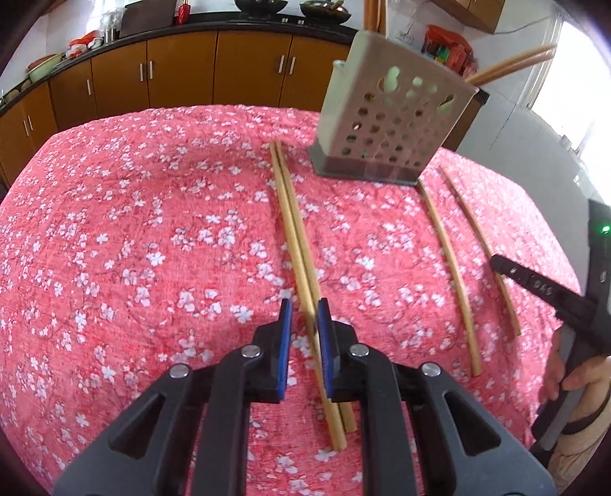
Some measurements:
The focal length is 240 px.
Input: Find the depth of the red floral cloth seen at (133, 248). Give it in centimetres.
Output: 13.3 centimetres
Input: depth from camera for the spot at pixel (151, 159)
Give it in centimetres.
Output: 18.9 centimetres
Input: Pick the farther one: the spot at pixel (361, 355) or the spot at pixel (430, 325).
Output: the spot at pixel (430, 325)
Input: Does the spot at pixel (135, 218) or the spot at pixel (427, 276) sit farther from the camera?
Output: the spot at pixel (427, 276)
